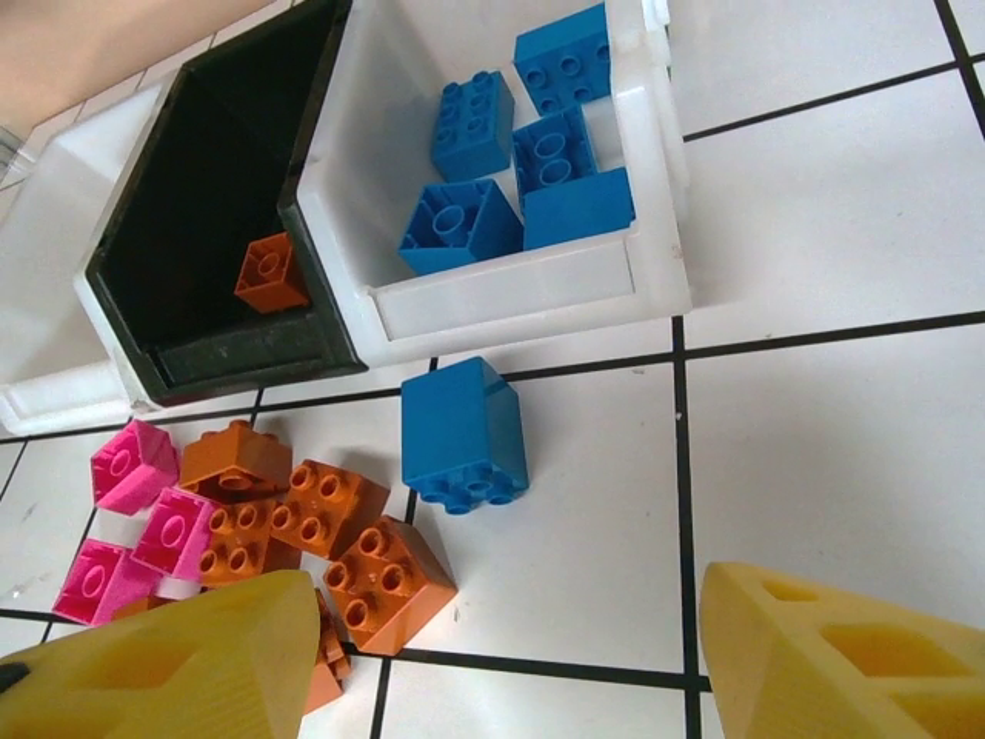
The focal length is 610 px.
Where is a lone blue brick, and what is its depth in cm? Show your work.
Position in the image: (464, 433)
Opposite edges: (450, 365), (470, 510)
Apparent size = √((470 − 450)² + (510 − 365)²) = 146 px
Actual size ≈ 5.0 cm
Depth = focal length × actual size ÷ apparent size = 610 × 5.0 ÷ 146 = 20.9 cm
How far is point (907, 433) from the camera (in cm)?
16.5
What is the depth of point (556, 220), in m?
0.211
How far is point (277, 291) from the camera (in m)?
0.291
